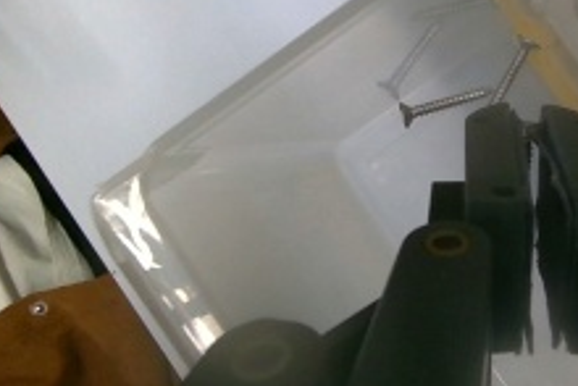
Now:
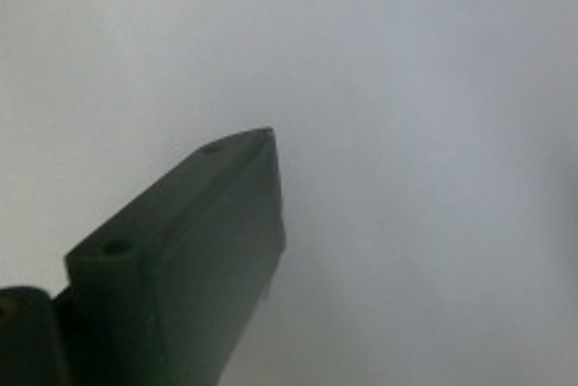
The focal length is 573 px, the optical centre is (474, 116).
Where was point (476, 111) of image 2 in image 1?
[273, 29]
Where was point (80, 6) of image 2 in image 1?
[64, 16]
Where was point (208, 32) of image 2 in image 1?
[134, 16]
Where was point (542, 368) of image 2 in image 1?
[322, 135]
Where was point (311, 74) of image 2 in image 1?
[190, 27]
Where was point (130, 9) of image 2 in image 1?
[90, 12]
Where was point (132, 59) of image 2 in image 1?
[101, 37]
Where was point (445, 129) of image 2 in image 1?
[260, 40]
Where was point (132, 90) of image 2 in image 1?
[106, 52]
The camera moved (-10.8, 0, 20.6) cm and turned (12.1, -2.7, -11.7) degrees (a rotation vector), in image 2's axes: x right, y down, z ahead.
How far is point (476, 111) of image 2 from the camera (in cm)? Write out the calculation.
In image 1: (273, 29)
Lens distortion: small
Corrected for the turn = (273, 29) rotated by (-12.1, 2.7, 11.7) degrees = (315, 115)
Shift in x = 315 - 476 = -161 px
Pixels from centre = 315 - 474 = -159 px
Depth = (focal length · move right - pixels from centre · move ahead) / shift = (573 · (-10.8) - (-159) · 20.6) / (-161) = (-6188.4 - (-3275.4)) / (-161) = -2913 / (-161) = 18.1 cm
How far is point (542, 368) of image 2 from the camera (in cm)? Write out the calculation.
In image 1: (322, 135)
Lens distortion: small
Corrected for the turn = (322, 135) rotated by (-12.1, 2.7, 11.7) degrees = (334, 228)
Shift in x = 334 - 542 = -208 px
Pixels from centre = 334 - 474 = -140 px
Depth = (focal length · move right - pixels from centre · move ahead) / shift = (573 · (-10.8) - (-140) · 20.6) / (-208) = (-6188.4 - (-2884)) / (-208) = -3304.4 / (-208) = 15.9 cm
